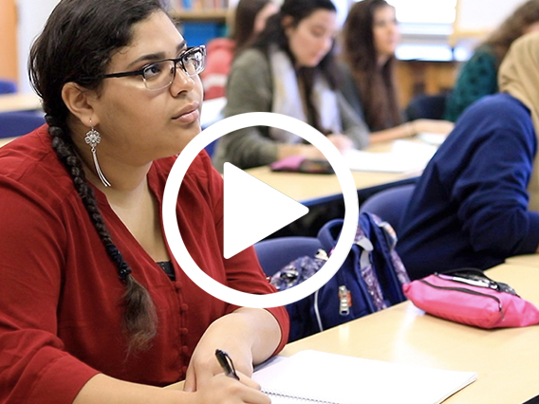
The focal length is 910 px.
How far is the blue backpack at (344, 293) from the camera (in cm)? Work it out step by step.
Edges: (272, 285), (396, 240)
True span ≈ 29.6 cm
Span in pixels = √((396 - 272)² + (285 - 240)²) = 132 px
Distance from the camera = focal length × true span / span in pixels = 910 × 29.6 / 132 = 204.1 cm
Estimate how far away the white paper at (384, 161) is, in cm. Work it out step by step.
Edges: (343, 156), (432, 156)
True span ≈ 35.3 cm
Span in pixels = 432 - 343 = 89 px
Distance from the camera = focal length × true span / span in pixels = 910 × 35.3 / 89 = 360.9 cm
